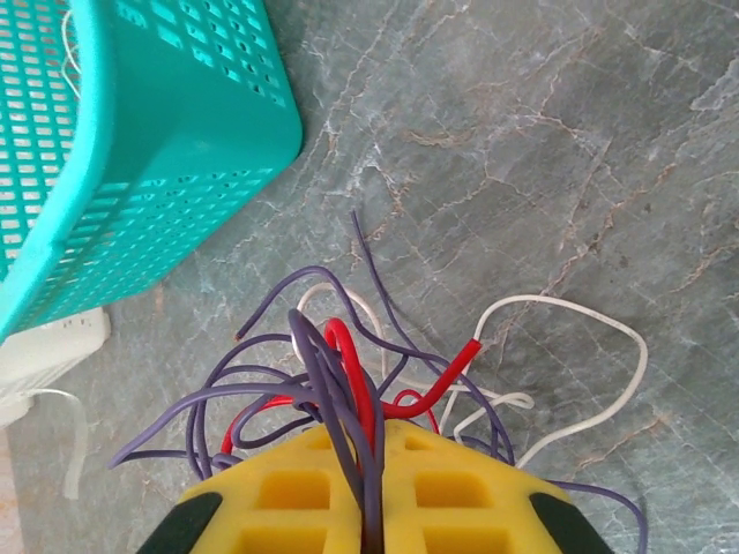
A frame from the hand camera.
Is the teal basket at pixel (119, 179) to the gripper's left or to its right?
[A] left [B] right
-> A
Find the distance between the teal basket at pixel (119, 179) and the camera.
[A] 7cm [B] 15cm
-> B
In image space from the wrist cam, does the gripper go up or down toward the teal basket at pixel (119, 179)?
[A] up [B] down
-> A
